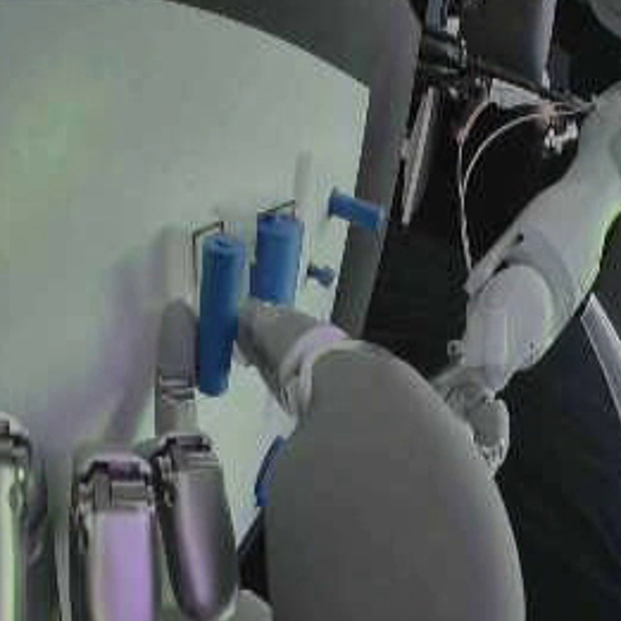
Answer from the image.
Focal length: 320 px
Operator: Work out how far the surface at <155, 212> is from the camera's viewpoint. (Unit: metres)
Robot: 0.103 metres.
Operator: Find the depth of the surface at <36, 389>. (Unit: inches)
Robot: I'd estimate 2.7 inches.
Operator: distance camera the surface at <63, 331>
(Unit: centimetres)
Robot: 7.5 centimetres, roughly.
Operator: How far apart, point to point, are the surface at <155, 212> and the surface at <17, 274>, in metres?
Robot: 0.051 metres
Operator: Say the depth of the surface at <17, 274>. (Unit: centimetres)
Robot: The surface at <17, 274> sits about 5.9 centimetres away.
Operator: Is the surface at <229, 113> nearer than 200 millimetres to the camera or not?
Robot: yes
